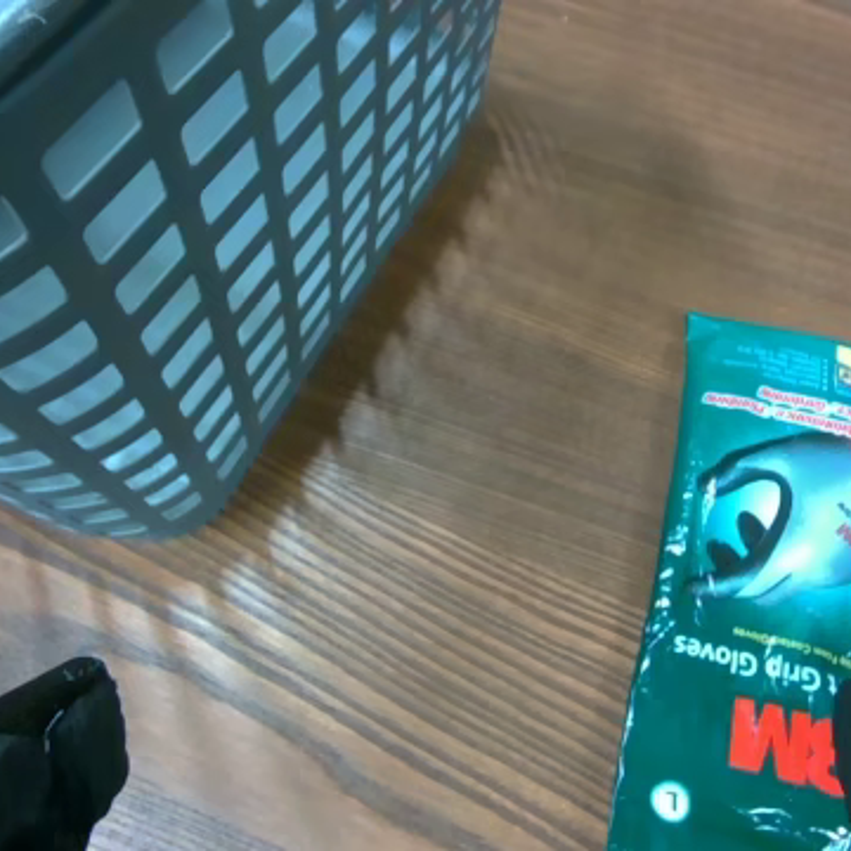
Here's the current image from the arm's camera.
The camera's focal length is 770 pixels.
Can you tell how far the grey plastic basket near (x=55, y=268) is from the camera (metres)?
Around 0.167 metres

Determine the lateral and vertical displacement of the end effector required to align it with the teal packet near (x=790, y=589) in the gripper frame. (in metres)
0.139 metres right, 0.152 metres down

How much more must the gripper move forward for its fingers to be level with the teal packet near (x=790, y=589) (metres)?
Around 0.215 metres

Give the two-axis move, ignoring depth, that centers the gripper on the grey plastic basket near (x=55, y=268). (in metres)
0.095 metres left, 0.030 metres up

